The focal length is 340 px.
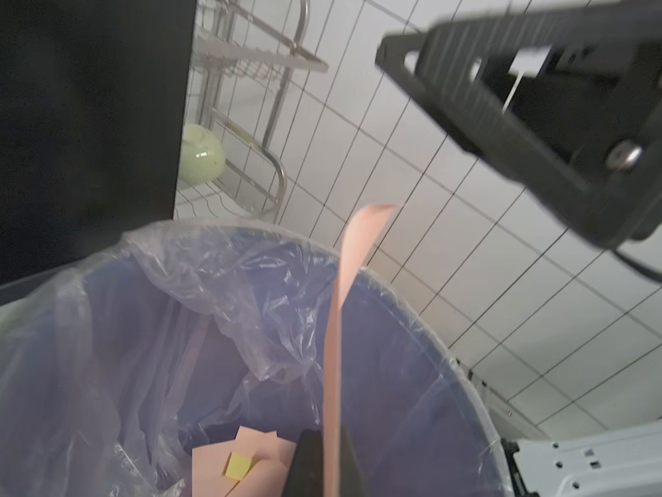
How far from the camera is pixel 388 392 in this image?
256 mm

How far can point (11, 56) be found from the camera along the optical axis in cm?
15.1

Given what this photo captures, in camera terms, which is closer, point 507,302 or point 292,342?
point 292,342

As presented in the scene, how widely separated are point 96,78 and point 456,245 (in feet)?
1.814

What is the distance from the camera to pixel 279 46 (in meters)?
0.585

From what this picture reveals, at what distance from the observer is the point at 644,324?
1.743ft

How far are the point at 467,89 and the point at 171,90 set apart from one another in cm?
23.7

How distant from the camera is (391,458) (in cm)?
26.0

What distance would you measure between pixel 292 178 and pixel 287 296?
47.2 cm

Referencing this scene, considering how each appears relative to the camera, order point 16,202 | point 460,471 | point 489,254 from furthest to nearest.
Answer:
1. point 489,254
2. point 460,471
3. point 16,202

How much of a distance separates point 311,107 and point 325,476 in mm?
616

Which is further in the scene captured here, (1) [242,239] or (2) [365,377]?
(2) [365,377]

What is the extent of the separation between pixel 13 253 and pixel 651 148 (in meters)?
0.300

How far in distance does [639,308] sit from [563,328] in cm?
9.7

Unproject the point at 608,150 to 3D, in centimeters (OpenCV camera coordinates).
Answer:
(7.8, -2.6, 10.3)

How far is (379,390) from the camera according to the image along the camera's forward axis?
10.23 inches

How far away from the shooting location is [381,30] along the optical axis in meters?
0.535

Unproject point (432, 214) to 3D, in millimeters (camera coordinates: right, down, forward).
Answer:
(173, -54, 604)

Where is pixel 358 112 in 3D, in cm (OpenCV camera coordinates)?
(4.6, -22.1, 59.5)

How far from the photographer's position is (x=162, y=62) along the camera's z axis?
23.6 cm

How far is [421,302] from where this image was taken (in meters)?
0.671

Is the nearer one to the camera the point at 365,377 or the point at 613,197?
the point at 613,197

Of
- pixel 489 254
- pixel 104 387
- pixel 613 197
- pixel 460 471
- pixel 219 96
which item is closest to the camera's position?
pixel 613 197
